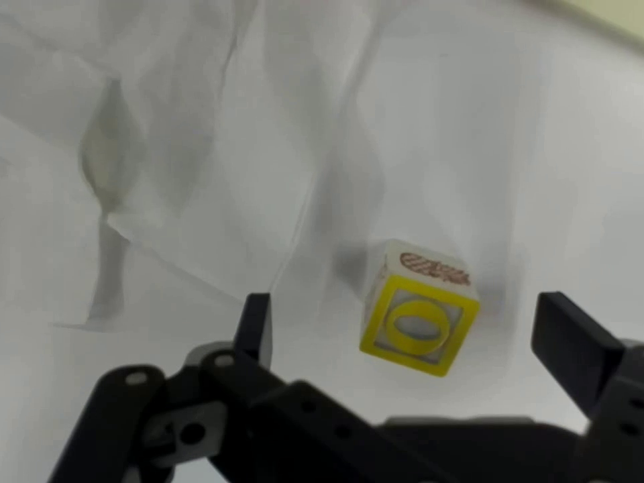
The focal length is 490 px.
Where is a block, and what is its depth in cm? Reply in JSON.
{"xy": [422, 304], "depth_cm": 15.3}
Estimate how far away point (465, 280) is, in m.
0.163
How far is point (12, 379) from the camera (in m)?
0.225
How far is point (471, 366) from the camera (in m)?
0.194
